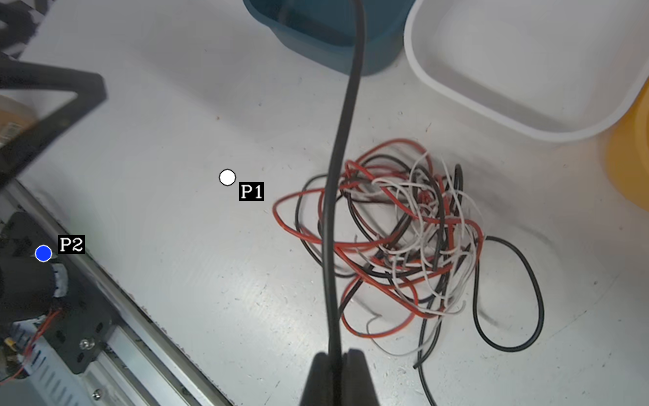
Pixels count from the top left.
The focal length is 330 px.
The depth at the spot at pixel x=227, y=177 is 34.9 centimetres.
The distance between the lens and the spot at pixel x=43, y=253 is 36.3 centimetres.
